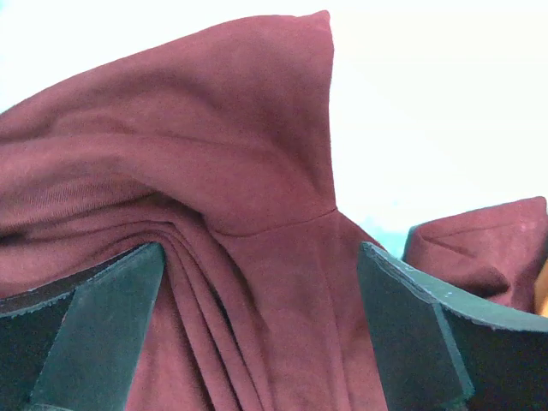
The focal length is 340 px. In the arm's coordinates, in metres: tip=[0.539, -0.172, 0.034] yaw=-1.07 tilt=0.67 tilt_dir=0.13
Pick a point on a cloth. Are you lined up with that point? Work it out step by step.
Cloth: at (187, 145)
Where the gripper would land if lowered vertically: (258, 246)
Gap right in the image ≈ -0.029 m
Gap up in the image ≈ 0.044 m
Image right, in the arm's axes = (cos(yaw), sin(yaw)) = (cos(-1.07), sin(-1.07)) = (0.480, -0.877)
Image up, in the arm's axes = (-sin(yaw), cos(yaw)) = (0.877, 0.480)
Move = gap right × image right + gap up × image up = -0.029 × (0.480, -0.877) + 0.044 × (0.877, 0.480) = (0.025, 0.047) m
New position = tip + move = (0.539, -0.172) + (0.025, 0.047) = (0.564, -0.125) m
Length of the move = √(0.025² + 0.047²) = 0.053 m
Lined up (within 0.02 m)? 0.053 ≥ 0.02, so no
